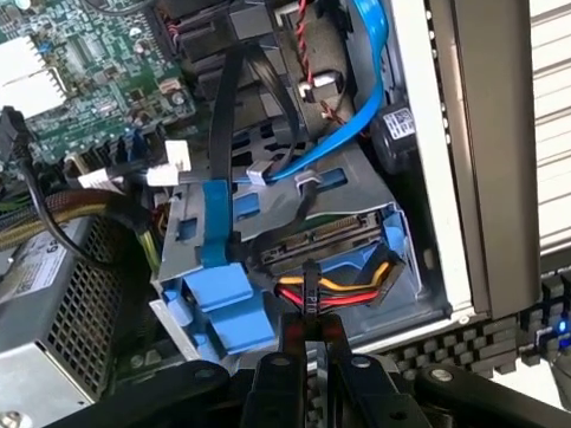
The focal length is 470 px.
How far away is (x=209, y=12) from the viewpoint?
20.6 cm

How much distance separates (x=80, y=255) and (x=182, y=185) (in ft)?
0.23

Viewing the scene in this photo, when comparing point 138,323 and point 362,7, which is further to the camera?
point 138,323

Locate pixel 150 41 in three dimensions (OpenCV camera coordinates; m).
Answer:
(-0.082, -0.105, 0.278)

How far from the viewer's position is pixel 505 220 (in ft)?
0.63

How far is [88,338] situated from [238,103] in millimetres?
147

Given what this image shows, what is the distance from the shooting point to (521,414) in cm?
8.7

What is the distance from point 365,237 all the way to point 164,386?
0.13 meters

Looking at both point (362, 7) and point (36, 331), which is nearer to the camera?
point (362, 7)

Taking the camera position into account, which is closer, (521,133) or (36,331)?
(521,133)

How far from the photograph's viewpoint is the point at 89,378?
9.23 inches

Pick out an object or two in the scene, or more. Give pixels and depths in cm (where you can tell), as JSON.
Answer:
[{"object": "flat blue cable", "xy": [378, 28]}, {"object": "grey metal drive cage", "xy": [181, 235], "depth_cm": 23.1}]

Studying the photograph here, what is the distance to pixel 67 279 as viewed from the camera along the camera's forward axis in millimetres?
245

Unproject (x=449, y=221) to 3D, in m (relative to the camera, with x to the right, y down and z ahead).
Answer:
(0.067, 0.003, 0.190)

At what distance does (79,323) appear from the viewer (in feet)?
0.79

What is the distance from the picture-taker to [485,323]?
17.01 inches

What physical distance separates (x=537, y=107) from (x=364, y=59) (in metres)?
0.23

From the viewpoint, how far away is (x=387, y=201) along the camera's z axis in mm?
199
